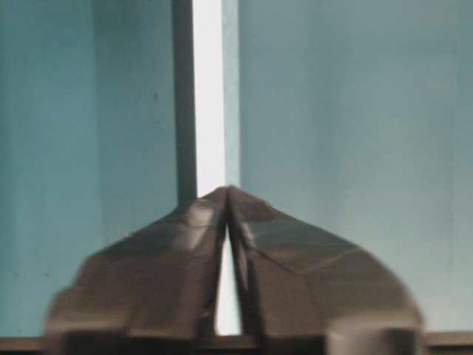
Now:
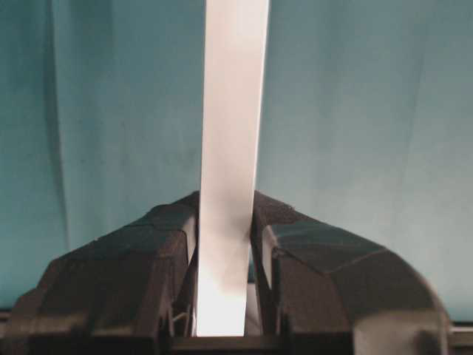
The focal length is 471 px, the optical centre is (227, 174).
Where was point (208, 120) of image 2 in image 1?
moved
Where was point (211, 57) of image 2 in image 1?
moved
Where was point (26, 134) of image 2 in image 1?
out of view
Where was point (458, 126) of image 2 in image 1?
out of view
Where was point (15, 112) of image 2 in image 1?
out of view
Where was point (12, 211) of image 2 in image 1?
out of view
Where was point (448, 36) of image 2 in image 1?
out of view
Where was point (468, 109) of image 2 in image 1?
out of view
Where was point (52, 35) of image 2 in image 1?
out of view
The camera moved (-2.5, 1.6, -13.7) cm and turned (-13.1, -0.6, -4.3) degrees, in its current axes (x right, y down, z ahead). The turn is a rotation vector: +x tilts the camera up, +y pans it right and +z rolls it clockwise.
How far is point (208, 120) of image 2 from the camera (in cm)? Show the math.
In image 1: it moved, so can't triangulate
Depth: about 12.3 cm
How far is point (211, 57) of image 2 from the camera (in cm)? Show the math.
In image 1: it moved, so can't triangulate
Depth: about 11.8 cm
